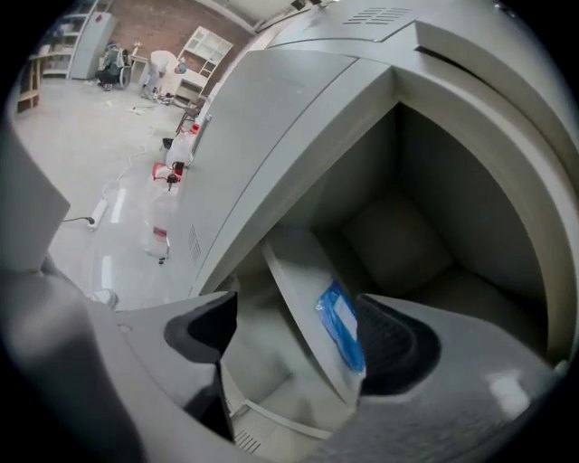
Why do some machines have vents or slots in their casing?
To let heat escape.
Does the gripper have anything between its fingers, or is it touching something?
It seems to be at a blue and white packet, but a firm grip isn't clear.
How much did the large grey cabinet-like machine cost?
Can't tell from a photo.
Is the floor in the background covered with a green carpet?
No, the floor is a pale, shiny grey.
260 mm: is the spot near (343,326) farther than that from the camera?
Nope.
